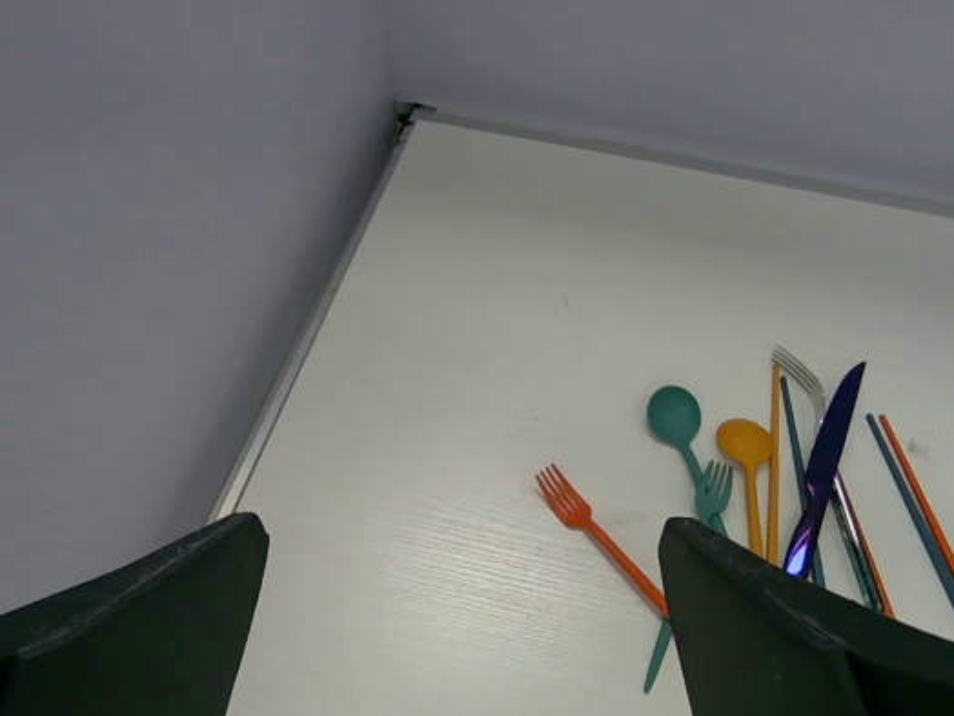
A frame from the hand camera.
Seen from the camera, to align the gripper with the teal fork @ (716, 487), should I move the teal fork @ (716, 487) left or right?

left

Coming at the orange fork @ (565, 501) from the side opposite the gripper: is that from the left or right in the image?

right

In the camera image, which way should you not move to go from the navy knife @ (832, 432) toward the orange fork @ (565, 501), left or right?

right

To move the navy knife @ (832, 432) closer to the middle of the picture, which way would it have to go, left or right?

left

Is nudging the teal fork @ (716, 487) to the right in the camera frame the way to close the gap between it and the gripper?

no

